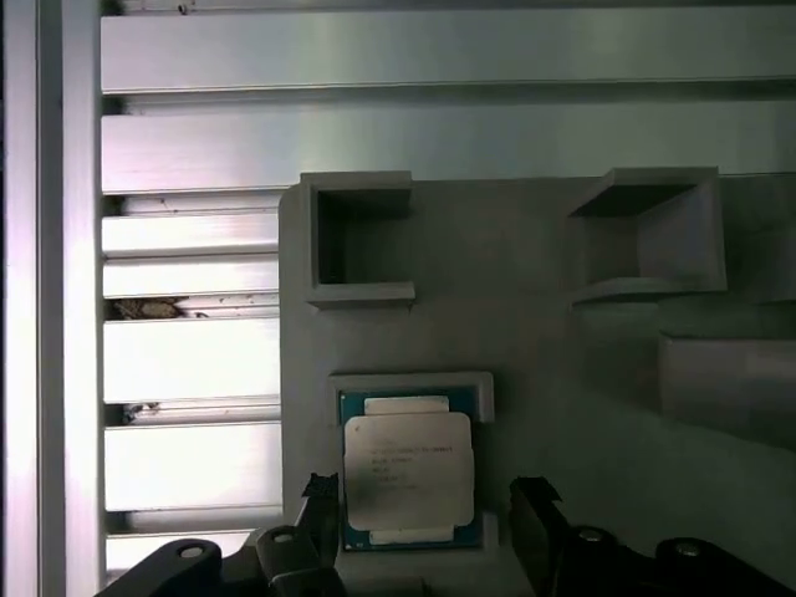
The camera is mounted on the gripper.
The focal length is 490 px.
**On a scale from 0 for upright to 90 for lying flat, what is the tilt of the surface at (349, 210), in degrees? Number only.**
2

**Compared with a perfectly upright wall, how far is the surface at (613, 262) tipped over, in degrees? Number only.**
88

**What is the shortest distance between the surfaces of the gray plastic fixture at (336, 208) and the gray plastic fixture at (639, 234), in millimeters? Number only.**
59

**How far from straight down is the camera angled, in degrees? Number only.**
4

